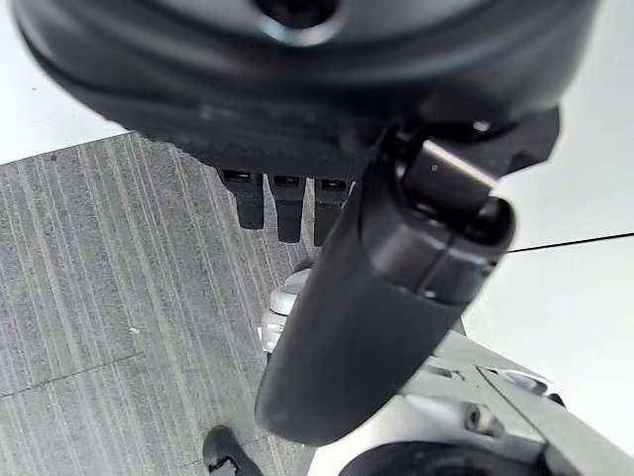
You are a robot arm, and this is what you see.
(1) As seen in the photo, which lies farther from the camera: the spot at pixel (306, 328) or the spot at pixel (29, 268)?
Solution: The spot at pixel (29, 268)
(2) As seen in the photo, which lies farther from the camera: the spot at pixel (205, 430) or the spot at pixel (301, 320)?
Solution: The spot at pixel (205, 430)
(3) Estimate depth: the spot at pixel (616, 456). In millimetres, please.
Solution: 78 mm
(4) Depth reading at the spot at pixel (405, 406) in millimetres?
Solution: 83 mm
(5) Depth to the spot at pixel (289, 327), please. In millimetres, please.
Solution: 79 mm
